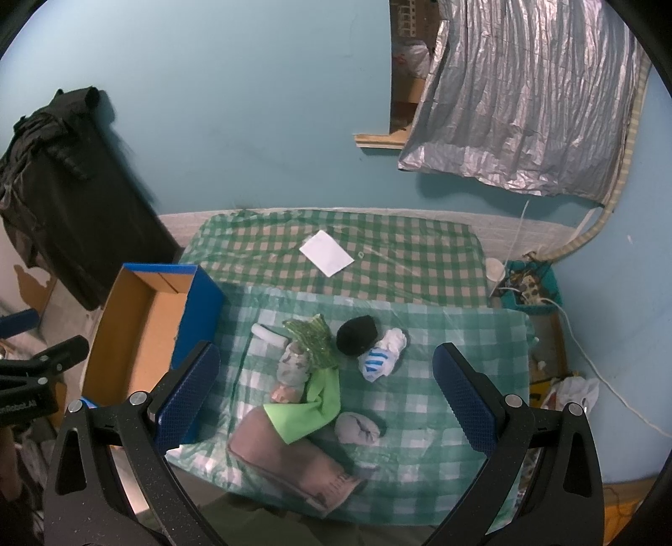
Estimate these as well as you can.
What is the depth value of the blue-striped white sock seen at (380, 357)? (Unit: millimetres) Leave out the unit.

360

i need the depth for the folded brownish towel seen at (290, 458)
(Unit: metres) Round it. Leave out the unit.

0.29

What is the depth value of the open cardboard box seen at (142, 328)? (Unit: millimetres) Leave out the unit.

472

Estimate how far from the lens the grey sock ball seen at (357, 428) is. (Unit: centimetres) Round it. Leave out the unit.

30

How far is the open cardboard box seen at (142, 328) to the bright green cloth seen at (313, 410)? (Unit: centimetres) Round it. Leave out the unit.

42

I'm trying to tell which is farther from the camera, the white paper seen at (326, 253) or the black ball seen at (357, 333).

white paper

